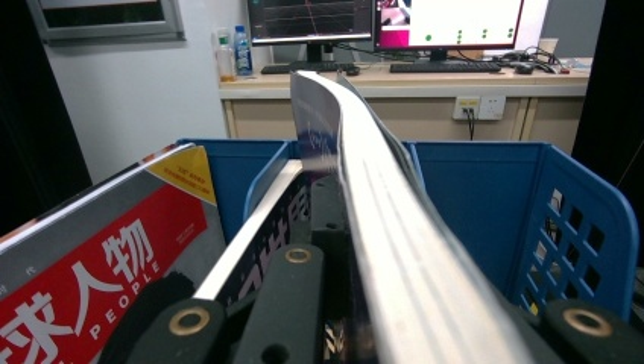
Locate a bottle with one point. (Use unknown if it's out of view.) (243, 52)
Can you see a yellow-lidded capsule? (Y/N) N
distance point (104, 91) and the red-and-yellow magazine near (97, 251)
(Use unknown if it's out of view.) 156.7 cm
